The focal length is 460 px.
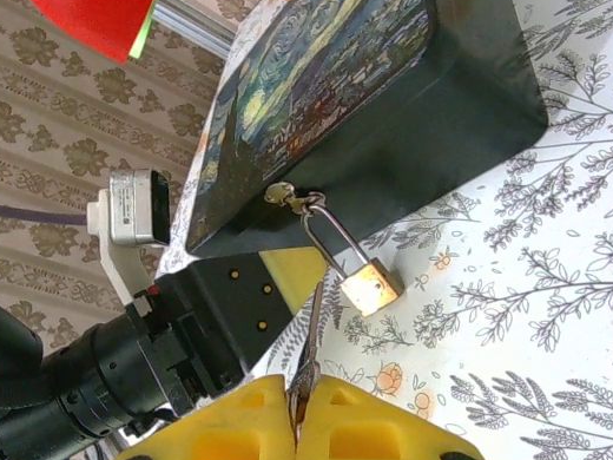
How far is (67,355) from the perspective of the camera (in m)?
0.241

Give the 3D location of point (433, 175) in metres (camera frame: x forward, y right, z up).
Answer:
(0.250, 0.068, 0.030)

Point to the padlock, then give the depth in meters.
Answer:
(371, 287), 0.268 meters

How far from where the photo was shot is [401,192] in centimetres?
26.4

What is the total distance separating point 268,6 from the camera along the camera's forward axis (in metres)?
0.720

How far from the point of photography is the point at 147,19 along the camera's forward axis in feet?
1.239

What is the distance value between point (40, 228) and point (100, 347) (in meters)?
0.569

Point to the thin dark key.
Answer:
(310, 345)

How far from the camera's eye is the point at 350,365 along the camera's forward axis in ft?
0.924

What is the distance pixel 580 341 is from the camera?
0.592 ft

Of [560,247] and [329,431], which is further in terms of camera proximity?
[560,247]

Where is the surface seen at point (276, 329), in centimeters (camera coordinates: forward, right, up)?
(22.4, -1.5, -4.8)

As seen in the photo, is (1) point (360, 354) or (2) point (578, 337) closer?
(2) point (578, 337)

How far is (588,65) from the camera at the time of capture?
0.218 metres

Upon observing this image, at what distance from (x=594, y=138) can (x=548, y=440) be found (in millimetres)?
127

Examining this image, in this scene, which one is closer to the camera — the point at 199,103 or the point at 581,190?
the point at 581,190

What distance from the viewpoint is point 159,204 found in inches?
10.06

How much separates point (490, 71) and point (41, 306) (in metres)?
0.722

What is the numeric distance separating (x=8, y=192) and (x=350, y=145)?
0.665 meters
